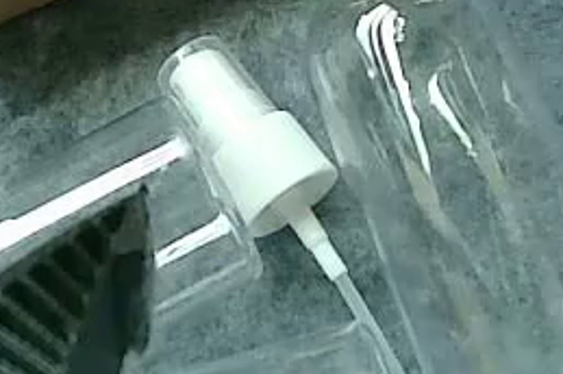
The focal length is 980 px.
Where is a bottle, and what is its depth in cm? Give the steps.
Location: (453, 166)
Opposite edges: (363, 212), (553, 137)
Span in the image = sqrt((553 - 363)**2 + (212 - 137)**2) = 204 px
True span ~ 4.4 cm
Distance = focal length * true span / span in the image = 980 * 4.4 / 204 = 21.1 cm
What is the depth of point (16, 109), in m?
0.231
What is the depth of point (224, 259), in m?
0.211
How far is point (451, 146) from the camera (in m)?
0.213
